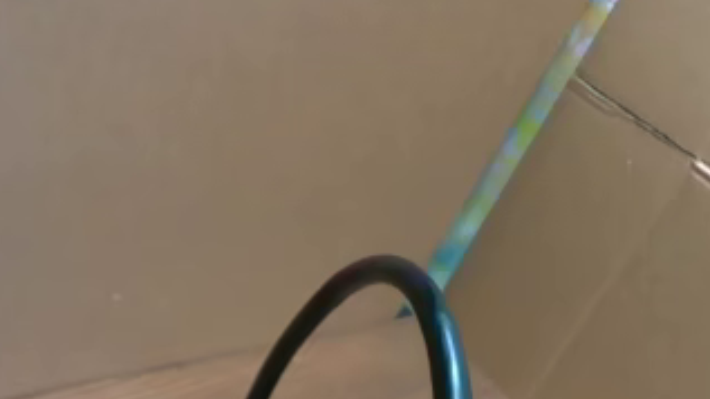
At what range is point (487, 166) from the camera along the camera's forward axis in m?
1.025

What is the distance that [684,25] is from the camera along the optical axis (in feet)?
2.871

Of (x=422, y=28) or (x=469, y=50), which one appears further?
(x=469, y=50)

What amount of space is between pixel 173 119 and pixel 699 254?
636mm

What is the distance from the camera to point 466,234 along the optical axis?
109.6cm

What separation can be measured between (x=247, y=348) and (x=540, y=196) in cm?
45.0

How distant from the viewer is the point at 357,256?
95.8cm

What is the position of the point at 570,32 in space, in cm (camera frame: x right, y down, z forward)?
(28.8, -22.3, 94.6)

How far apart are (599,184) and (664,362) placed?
25.0 centimetres

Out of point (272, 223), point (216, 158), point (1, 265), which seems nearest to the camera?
point (1, 265)

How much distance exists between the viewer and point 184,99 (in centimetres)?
65.0

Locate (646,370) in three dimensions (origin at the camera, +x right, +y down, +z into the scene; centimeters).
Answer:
(38.5, 22.8, 91.5)

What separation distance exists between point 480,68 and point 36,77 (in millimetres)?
494

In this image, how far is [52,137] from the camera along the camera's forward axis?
60.0cm

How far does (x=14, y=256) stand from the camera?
645mm

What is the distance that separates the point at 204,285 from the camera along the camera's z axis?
2.662 ft

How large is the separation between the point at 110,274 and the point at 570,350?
24.14 inches

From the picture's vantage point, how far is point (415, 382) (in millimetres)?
1008

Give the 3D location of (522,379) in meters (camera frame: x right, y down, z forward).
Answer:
(0.250, 0.268, 1.052)

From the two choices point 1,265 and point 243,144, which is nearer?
point 1,265

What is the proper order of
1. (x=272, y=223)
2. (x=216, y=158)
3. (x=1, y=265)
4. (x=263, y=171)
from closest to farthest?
(x=1, y=265) → (x=216, y=158) → (x=263, y=171) → (x=272, y=223)

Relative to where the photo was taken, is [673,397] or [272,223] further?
[673,397]

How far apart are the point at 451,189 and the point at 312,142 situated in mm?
288
